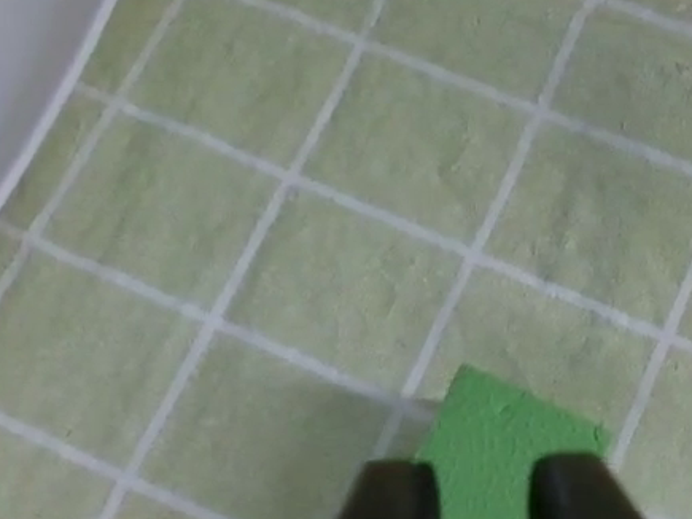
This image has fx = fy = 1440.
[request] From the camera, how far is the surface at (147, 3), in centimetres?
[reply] 38.0 centimetres
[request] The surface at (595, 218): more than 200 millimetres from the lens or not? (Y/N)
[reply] Y
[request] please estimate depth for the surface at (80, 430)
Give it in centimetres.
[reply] 33.7 centimetres
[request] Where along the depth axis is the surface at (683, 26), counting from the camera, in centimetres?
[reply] 36.4 centimetres
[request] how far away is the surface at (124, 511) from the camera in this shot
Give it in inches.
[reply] 13.0 inches
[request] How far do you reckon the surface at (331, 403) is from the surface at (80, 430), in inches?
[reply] 2.3 inches
